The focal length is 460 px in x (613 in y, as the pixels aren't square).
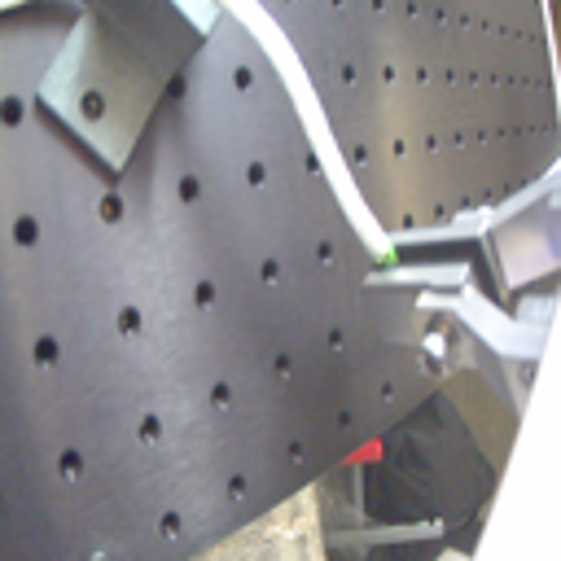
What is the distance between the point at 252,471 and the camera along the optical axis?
15.1 cm

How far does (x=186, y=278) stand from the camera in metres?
0.136

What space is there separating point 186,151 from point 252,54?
3.6 cm

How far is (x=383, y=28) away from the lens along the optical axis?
0.608 feet

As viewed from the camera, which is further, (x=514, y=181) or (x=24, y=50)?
(x=514, y=181)

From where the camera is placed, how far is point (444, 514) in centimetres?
99.9

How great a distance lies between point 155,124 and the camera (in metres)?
0.129

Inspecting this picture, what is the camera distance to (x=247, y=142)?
148 millimetres

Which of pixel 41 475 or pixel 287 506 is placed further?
pixel 287 506

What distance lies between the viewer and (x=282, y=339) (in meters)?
0.157

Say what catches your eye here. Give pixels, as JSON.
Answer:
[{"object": "cable", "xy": [326, 155]}]

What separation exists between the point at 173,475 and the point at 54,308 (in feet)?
0.171

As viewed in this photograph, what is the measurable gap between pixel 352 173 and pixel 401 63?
5.2 cm

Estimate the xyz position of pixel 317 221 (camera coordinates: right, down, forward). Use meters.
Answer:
(0.012, -0.017, 0.165)

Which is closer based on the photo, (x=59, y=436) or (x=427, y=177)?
(x=59, y=436)

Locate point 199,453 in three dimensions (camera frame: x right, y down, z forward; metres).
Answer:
(-0.027, 0.040, 0.139)

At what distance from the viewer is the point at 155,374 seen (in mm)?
131

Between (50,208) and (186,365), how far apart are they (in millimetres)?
53
